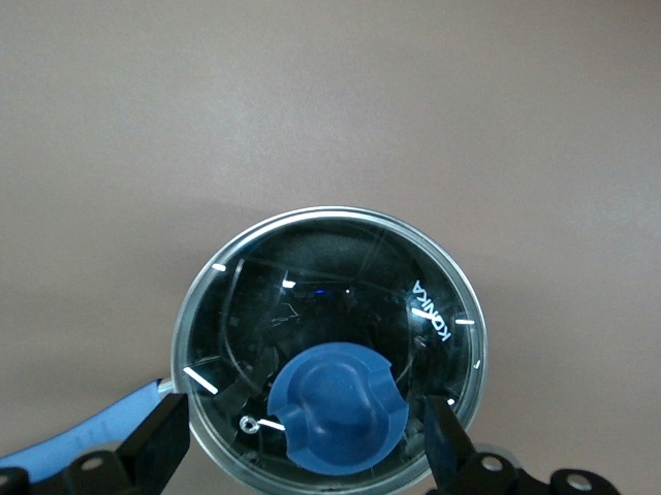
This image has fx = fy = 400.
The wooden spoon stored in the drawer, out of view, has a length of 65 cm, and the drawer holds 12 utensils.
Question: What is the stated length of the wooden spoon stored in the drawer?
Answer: 65 cm

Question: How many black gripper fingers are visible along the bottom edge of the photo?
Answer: Two gripper fingers

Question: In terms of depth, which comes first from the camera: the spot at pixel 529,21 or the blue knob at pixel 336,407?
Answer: The blue knob at pixel 336,407.

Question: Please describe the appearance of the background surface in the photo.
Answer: It is a plain, smooth surface of a greyish-beige colour.

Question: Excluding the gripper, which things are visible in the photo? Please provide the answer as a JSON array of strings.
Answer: ["round transparent lid with a metallic rim", "blue knob", "blue handle"]

